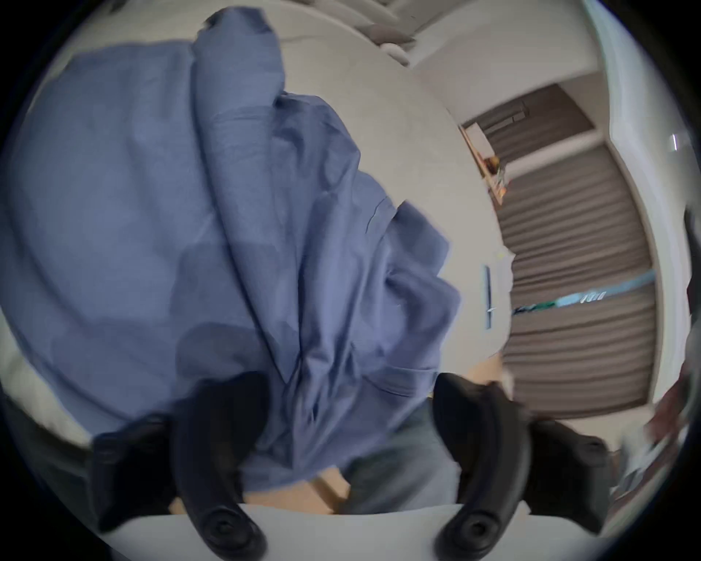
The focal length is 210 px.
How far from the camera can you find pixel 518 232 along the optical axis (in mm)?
2121

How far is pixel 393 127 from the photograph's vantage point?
0.28m

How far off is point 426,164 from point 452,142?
386 millimetres

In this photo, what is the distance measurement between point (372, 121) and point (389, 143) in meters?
0.04

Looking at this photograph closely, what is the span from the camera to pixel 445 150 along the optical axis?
454mm

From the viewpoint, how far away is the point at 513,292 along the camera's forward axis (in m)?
2.20

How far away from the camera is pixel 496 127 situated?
212.4 centimetres

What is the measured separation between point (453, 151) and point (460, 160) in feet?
0.16

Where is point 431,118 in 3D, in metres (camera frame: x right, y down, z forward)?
(0.249, -0.506, 0.483)

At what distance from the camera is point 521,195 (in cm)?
203.2

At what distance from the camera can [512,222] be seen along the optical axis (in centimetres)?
218.1

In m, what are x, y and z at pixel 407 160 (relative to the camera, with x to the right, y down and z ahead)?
(0.089, -0.191, 0.286)

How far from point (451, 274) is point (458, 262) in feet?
0.14

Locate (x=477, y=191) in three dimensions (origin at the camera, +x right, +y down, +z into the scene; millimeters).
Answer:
(432, -306, 581)

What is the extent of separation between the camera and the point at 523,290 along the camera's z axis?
82.14 inches

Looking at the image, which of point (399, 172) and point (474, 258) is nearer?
point (399, 172)

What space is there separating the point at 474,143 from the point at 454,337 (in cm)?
175.8

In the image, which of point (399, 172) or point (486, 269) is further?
point (486, 269)

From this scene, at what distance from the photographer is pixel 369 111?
0.25 meters

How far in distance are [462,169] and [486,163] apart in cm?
147.2
